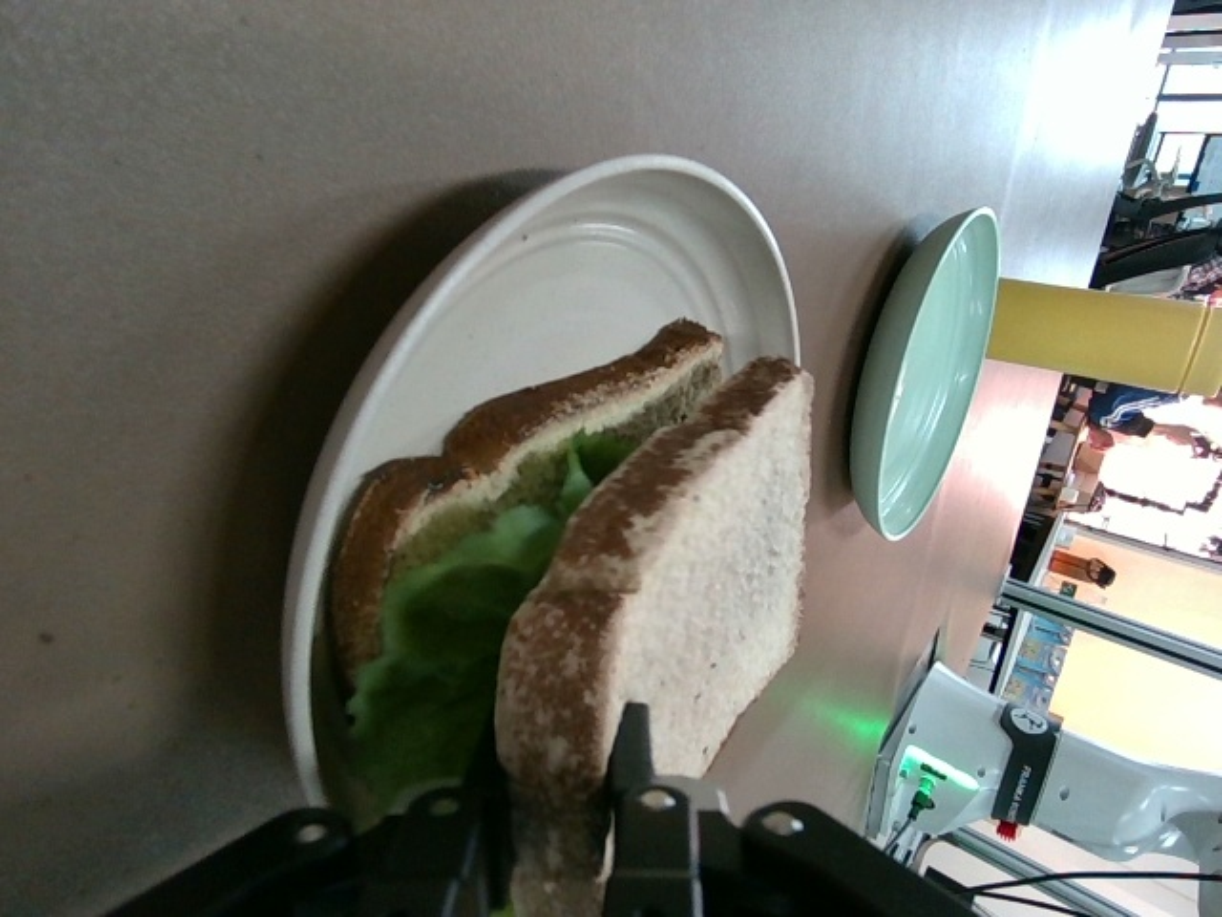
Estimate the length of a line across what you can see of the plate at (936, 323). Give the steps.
Actual size ≈ 17.3 cm
Opposite edges: (875, 527), (967, 212)
Size in the image = √((967 − 875)² + (527 − 212)²) = 328 px
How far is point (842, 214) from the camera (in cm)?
32.3
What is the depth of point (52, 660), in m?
0.12
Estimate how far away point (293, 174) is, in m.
0.13
